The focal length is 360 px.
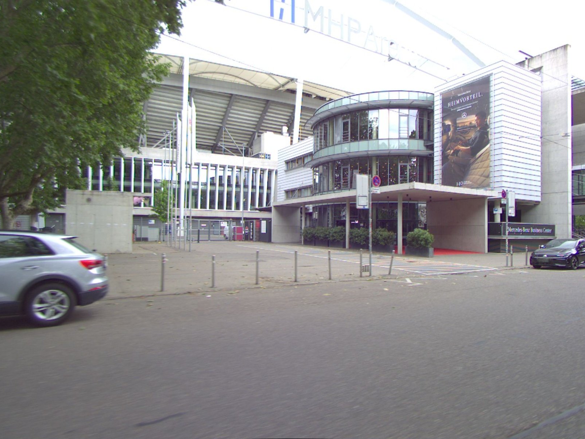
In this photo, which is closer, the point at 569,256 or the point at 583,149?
the point at 569,256

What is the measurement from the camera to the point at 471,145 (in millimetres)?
30148

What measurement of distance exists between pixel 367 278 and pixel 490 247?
70.5 feet

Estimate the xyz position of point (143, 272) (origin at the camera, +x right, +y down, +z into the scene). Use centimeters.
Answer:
(-533, 183, 1293)

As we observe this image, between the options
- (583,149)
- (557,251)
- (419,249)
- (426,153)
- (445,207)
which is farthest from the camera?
(583,149)

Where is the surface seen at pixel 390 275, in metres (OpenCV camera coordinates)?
(3.64, 2.01, 13.36)

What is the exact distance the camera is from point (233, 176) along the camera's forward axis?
64.7 meters

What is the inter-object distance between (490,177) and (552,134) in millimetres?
8898

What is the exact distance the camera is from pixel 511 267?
54.4ft

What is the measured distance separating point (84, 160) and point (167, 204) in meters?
9.08

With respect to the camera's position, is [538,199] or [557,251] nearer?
[557,251]

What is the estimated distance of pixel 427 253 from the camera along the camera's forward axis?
76.4 ft

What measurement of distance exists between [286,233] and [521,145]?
78.6ft

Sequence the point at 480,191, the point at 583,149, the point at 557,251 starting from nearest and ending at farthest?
the point at 557,251, the point at 480,191, the point at 583,149

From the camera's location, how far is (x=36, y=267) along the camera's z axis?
591 cm

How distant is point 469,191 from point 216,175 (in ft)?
151

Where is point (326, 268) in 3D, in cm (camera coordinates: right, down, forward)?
(142, 196, 1485)

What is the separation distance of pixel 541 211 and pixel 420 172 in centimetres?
1264

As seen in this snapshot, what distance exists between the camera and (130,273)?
12520 mm

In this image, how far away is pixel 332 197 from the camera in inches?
1258

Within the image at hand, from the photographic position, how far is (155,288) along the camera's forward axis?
10.0 meters

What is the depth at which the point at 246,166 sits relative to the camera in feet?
220

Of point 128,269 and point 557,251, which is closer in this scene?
point 128,269
